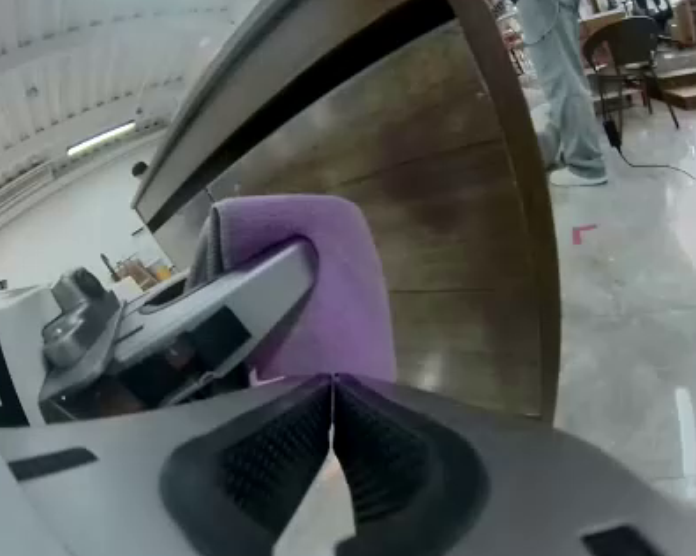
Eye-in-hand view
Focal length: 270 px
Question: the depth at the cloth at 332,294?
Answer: About 15.4 centimetres from the camera.

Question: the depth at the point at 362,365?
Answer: About 17.3 centimetres from the camera.

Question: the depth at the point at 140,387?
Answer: About 8.7 centimetres from the camera.

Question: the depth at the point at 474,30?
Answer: About 10.9 centimetres from the camera.

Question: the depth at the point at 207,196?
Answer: About 36.0 centimetres from the camera.

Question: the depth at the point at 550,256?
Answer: About 17.9 centimetres from the camera.

